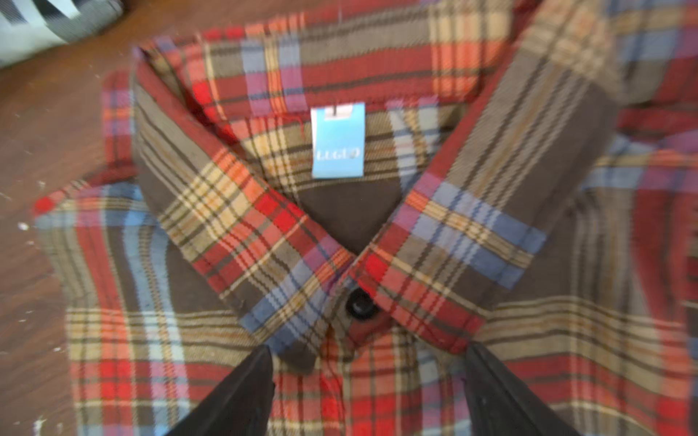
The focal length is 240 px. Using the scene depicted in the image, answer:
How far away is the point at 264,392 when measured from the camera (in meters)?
0.088

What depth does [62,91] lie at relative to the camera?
0.160 metres

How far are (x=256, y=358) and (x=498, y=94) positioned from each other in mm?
129

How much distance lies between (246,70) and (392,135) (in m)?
0.074

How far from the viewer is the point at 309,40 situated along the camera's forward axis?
110 millimetres

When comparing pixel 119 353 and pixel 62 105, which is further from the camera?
pixel 62 105

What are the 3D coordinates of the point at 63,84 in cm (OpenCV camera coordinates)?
(-19.0, -8.2, 16.1)

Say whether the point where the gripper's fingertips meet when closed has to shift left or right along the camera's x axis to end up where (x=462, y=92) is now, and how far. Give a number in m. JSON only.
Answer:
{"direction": "right", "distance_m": 0.048}

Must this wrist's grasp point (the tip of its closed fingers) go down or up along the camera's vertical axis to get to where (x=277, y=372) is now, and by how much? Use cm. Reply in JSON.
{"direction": "down", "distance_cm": 2.2}

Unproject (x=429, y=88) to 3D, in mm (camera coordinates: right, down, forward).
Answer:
(34, -52, 107)

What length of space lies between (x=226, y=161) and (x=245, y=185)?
0.043ft

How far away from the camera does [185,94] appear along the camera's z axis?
12.1 cm

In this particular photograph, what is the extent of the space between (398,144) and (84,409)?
189mm

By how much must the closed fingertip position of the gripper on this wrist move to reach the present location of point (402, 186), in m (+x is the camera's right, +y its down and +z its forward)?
(0.024, -0.064, 0.020)

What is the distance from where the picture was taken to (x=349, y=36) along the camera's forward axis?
0.354ft

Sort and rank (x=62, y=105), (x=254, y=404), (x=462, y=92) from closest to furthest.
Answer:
1. (x=254, y=404)
2. (x=462, y=92)
3. (x=62, y=105)

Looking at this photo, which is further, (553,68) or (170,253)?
(170,253)

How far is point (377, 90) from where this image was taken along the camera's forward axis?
10.9 cm

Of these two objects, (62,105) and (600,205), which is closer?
(600,205)

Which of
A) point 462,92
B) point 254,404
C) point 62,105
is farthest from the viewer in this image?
point 62,105

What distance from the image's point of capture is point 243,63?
115mm

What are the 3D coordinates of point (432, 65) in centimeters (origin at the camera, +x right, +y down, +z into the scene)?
(3.5, -6.0, 10.4)

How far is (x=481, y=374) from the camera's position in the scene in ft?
0.236

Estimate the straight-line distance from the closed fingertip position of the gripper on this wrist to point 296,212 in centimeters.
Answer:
6.2

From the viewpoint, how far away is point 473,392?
7.7 centimetres

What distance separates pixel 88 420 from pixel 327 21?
8.10 inches
